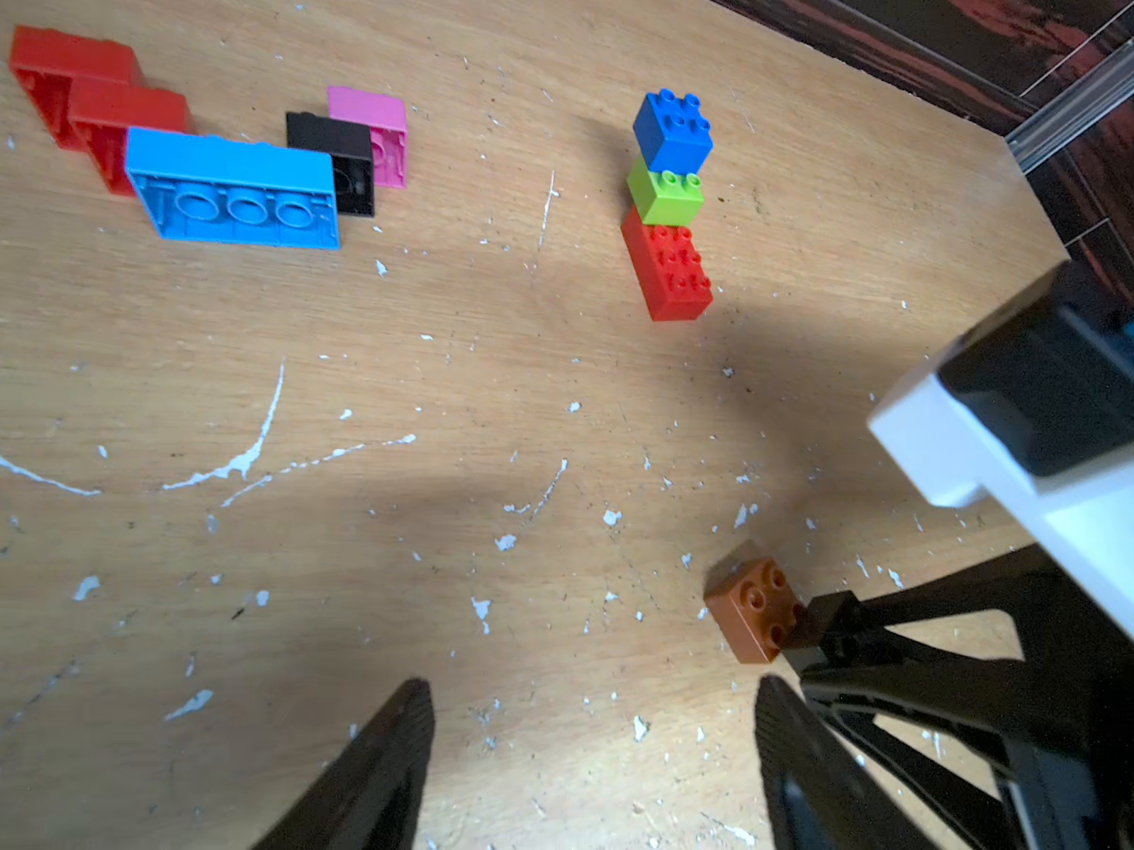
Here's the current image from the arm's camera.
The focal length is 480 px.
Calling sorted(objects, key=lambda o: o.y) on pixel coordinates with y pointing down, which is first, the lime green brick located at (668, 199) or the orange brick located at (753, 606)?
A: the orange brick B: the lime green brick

B

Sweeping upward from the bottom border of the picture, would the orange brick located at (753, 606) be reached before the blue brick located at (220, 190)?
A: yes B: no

A

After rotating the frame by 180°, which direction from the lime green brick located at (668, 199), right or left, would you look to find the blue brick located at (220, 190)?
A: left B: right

B

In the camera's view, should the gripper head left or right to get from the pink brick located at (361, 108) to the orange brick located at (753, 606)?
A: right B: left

A

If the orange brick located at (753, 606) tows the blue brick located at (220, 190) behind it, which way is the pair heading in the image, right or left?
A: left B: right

B

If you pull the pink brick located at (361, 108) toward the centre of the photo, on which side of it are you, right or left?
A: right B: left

A

